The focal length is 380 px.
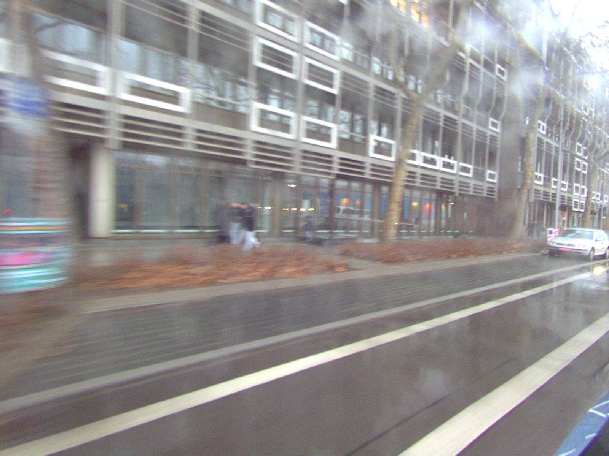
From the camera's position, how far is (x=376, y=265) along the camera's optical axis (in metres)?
11.0

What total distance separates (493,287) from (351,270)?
340 cm

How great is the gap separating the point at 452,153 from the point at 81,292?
27.3 metres

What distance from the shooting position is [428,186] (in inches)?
1020

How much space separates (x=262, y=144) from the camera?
1519 centimetres

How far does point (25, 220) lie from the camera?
15.3ft

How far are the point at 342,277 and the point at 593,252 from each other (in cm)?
1490

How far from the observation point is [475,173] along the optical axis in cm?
2825

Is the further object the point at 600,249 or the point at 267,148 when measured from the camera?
the point at 600,249

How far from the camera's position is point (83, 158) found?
12.8 metres

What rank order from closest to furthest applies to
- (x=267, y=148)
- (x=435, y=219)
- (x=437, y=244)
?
1. (x=437, y=244)
2. (x=267, y=148)
3. (x=435, y=219)

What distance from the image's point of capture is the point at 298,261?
968 cm

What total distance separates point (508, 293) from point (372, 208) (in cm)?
1402

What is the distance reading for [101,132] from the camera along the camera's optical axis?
36.6 feet

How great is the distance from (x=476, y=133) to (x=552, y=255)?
506 inches

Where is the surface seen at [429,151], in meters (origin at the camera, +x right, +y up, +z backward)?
(8.79, 5.25, -26.83)

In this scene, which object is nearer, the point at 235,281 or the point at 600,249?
the point at 235,281

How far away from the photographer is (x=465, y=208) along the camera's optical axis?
33.6 meters

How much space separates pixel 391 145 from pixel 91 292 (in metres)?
19.9

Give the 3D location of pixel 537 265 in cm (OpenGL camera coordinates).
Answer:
(827, -130, -1361)

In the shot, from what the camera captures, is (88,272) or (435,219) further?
(435,219)

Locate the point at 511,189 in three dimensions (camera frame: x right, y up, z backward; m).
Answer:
(16.71, 3.02, -30.82)

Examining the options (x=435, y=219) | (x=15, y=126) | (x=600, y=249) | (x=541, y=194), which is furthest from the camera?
(x=541, y=194)
